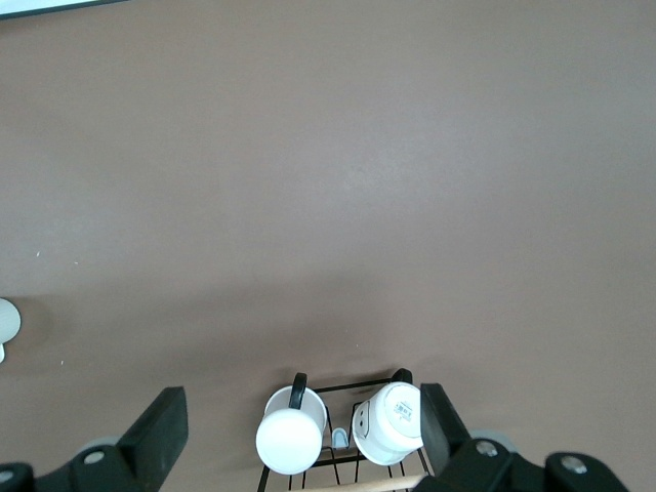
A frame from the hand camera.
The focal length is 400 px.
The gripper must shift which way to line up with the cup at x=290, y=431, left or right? left
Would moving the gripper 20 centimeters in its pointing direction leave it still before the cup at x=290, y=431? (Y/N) Y
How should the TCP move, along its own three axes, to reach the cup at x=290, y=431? left 3.8 centimeters, down 21.7 centimeters, forward 32.6 centimeters
